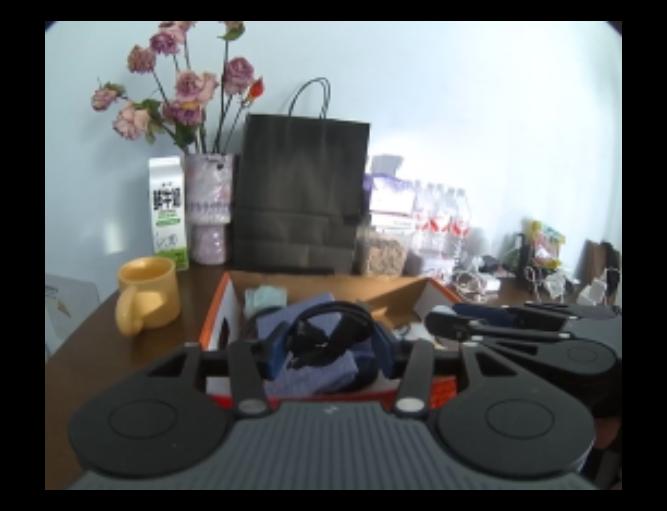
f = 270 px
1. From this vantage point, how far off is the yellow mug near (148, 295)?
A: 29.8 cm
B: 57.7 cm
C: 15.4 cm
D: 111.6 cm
A: 29.8 cm
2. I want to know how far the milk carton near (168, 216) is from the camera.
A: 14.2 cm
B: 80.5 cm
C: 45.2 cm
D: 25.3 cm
C: 45.2 cm
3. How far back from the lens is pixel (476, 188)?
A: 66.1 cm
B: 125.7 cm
A: 66.1 cm
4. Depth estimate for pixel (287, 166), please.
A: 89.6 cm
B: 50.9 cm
B: 50.9 cm
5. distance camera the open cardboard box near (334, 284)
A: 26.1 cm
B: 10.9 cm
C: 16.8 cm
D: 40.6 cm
D: 40.6 cm
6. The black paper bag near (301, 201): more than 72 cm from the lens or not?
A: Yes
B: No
B: No
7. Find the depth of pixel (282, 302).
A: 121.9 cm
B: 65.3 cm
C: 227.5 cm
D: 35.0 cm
D: 35.0 cm
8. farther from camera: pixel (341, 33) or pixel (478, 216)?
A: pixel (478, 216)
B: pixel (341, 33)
A: pixel (478, 216)
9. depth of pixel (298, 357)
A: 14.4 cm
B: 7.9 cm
A: 14.4 cm
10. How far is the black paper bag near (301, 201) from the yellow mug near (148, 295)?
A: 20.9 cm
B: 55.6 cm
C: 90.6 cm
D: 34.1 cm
D: 34.1 cm
